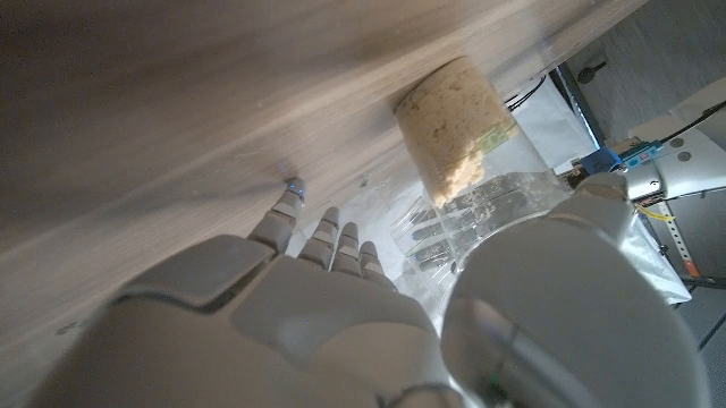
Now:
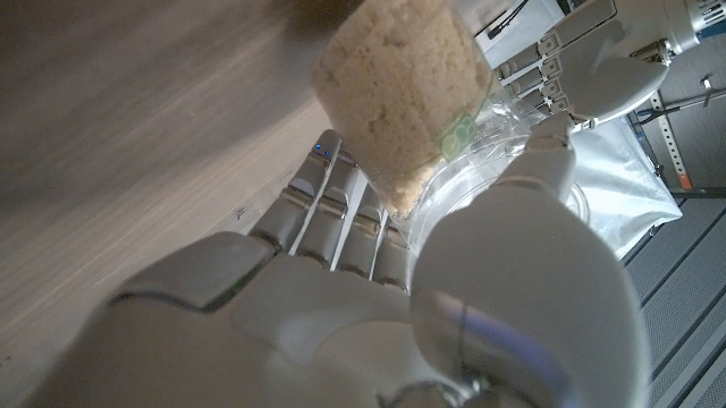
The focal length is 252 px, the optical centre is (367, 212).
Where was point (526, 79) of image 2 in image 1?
hidden
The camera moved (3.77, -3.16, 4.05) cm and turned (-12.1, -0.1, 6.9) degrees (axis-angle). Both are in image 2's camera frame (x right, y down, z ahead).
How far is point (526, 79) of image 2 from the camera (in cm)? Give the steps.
Match in image 1: hidden, so can't triangulate
Estimated depth ≈ 30.4 cm
